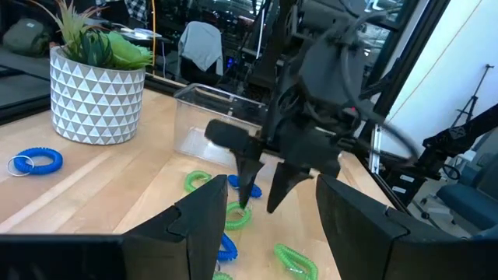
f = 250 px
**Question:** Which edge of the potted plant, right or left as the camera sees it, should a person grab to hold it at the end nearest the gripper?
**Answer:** Right.

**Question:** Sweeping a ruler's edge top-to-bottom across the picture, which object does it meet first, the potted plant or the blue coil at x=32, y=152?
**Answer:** The potted plant.

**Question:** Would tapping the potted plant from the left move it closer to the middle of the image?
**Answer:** Yes.

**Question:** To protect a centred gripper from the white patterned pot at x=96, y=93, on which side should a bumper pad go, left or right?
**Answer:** Left.

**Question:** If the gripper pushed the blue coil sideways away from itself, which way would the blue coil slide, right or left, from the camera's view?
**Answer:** Left.

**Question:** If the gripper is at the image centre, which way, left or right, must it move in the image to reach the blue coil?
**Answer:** Left.

